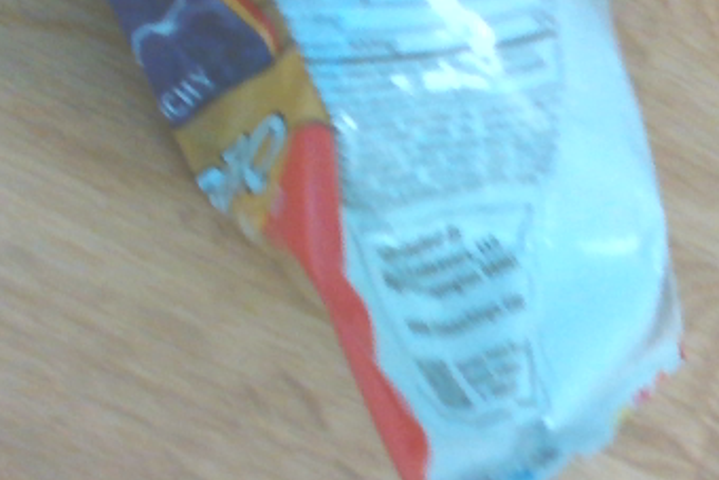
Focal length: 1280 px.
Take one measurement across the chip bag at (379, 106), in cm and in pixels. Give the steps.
True span ≈ 8.2 cm
Edge pixels: (199, 187), (607, 5)
Apparent span = √((607 − 199)² + (187 − 5)²) = 447 px
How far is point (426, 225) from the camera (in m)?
0.207
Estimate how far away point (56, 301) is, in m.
0.228
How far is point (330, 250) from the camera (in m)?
0.204
